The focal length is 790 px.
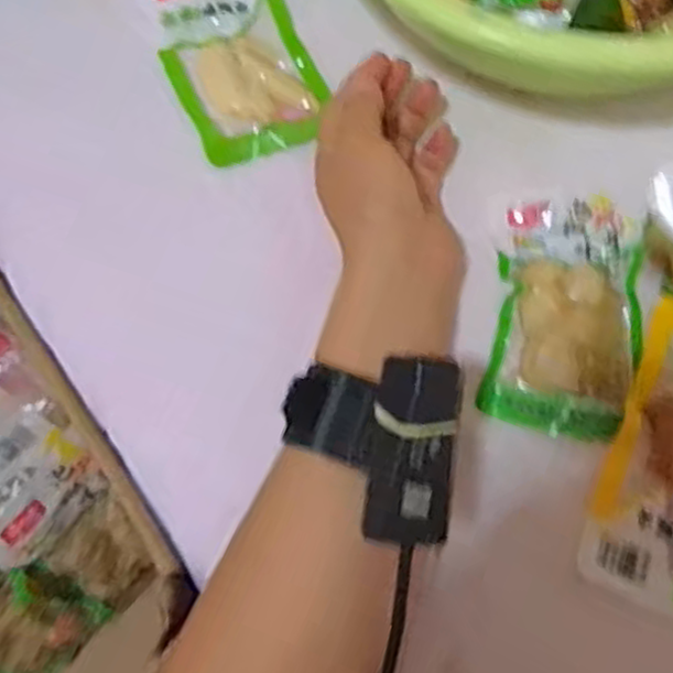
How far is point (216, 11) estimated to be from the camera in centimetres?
47.4

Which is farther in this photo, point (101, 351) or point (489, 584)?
point (101, 351)

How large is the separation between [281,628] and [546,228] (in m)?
0.224

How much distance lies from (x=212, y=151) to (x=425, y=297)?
0.528ft

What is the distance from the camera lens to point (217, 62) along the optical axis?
1.503 feet

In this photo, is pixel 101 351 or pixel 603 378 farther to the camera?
pixel 101 351

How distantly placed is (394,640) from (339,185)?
19.0 centimetres

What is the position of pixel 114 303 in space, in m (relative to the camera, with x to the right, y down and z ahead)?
(-0.114, -0.023, 0.450)

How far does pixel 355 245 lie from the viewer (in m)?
0.363

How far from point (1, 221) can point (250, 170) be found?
0.451 feet

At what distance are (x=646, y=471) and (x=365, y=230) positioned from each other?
0.577 ft

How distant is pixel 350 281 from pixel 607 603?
183 millimetres

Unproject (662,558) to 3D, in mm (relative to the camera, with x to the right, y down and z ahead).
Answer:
(152, 99, 371)

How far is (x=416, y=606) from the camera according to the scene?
1.228ft

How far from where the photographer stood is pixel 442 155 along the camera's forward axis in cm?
43.3

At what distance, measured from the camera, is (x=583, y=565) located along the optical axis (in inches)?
14.61

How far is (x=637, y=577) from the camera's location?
370mm

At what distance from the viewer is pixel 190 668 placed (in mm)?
342

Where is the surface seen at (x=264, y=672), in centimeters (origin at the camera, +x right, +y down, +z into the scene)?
(-2.2, 11.9, 33.3)

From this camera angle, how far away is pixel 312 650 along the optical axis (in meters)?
0.334
